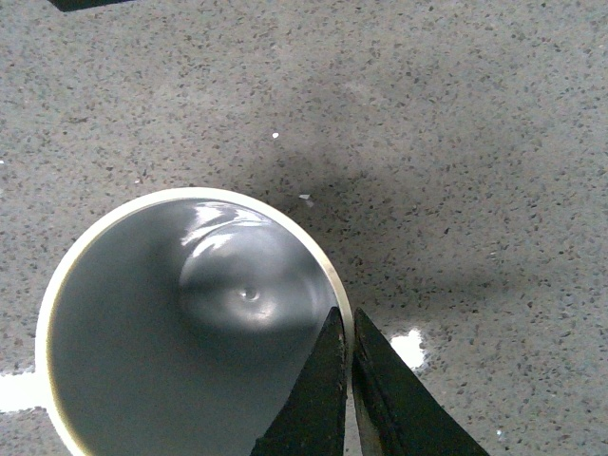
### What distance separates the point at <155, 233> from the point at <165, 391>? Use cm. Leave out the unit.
5.3

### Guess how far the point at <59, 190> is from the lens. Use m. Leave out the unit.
0.206

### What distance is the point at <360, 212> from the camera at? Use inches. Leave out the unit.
7.5

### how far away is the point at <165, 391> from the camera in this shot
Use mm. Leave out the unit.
123

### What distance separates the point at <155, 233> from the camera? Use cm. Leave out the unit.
11.4

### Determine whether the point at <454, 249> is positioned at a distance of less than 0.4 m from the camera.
Yes.

